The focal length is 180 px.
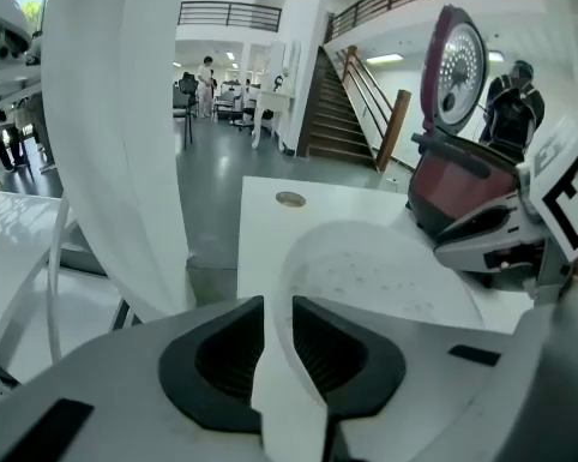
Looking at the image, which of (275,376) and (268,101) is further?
(268,101)

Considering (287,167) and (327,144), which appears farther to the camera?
(327,144)

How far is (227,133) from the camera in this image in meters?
2.659

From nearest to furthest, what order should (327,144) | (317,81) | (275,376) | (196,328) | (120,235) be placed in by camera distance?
1. (196,328)
2. (275,376)
3. (120,235)
4. (317,81)
5. (327,144)

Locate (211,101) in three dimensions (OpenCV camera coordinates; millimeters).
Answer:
(-1809, -3048, 3384)

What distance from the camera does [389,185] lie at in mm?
2259

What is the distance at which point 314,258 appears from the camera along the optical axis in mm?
233

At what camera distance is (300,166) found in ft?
6.898

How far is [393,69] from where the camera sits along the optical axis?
2758 millimetres

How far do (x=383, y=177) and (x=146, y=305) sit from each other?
9.586ft

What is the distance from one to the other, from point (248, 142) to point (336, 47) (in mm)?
3670

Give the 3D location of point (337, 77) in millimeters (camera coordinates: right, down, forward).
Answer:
(1147, -3359, 3124)

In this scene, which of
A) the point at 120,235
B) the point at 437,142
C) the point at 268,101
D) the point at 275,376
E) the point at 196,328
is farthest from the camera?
the point at 268,101

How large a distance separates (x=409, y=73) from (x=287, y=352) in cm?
468.8

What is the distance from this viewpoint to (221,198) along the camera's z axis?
1.298 metres

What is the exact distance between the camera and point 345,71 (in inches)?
115.01

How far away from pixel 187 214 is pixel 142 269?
763 millimetres

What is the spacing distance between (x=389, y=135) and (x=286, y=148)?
156.2cm

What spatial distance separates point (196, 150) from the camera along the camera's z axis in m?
1.912

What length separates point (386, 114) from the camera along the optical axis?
7.767 feet

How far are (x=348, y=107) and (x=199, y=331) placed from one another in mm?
3867

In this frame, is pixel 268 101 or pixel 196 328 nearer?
pixel 196 328

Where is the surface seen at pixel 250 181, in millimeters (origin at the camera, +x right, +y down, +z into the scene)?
(-82, -103, 364)
